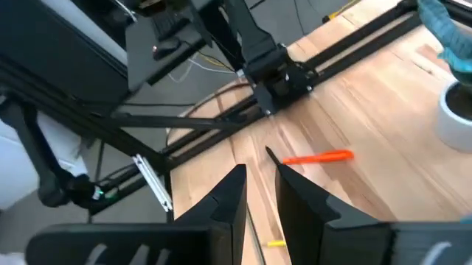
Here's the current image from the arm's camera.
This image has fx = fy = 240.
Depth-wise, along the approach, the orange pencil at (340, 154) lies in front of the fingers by 31 cm.
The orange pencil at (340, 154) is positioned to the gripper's right.
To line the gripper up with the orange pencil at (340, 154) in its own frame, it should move 17 cm to the right and 14 cm down.
